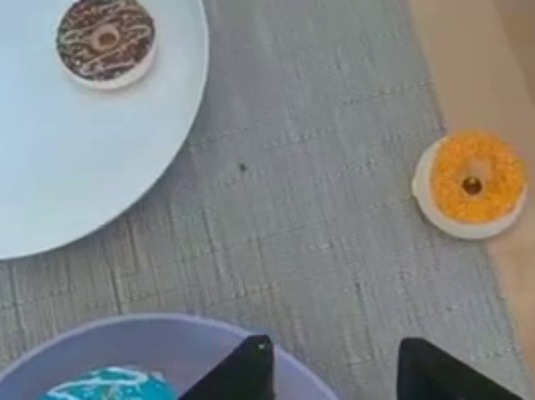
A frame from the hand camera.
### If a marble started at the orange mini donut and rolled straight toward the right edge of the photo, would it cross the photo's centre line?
no

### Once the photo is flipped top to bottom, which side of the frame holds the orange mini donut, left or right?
right

